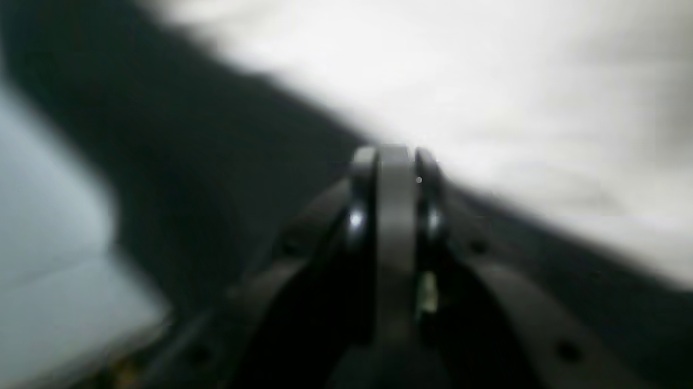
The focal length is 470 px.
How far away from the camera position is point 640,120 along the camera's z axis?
0.432ft

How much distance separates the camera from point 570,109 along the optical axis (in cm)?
14.6

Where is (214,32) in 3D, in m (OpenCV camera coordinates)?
(-0.075, -0.093, 0.277)

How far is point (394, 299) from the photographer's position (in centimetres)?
9.7

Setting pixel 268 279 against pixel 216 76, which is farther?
pixel 216 76

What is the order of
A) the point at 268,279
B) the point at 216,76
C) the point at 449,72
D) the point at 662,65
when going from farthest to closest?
the point at 216,76
the point at 449,72
the point at 662,65
the point at 268,279

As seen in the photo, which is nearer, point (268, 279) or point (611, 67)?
point (268, 279)

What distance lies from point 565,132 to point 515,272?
0.091 meters

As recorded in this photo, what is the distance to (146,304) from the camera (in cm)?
44.6

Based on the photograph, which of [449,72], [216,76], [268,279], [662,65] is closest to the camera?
[268,279]

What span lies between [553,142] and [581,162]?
0.011 meters

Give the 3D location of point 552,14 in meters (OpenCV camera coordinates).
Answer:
(0.065, -0.057, 0.141)

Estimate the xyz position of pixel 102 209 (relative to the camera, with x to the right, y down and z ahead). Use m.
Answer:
(-0.245, 0.015, 0.495)

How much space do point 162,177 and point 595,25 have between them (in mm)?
346

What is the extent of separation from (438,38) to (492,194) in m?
0.063

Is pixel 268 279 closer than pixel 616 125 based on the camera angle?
Yes

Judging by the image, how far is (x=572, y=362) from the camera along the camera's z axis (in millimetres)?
59

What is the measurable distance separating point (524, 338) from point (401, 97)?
14.5 centimetres

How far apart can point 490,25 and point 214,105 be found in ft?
0.647

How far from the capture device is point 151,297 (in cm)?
45.0

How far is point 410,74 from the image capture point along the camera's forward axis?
0.615 feet

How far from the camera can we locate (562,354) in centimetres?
6.0

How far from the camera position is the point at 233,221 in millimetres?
335
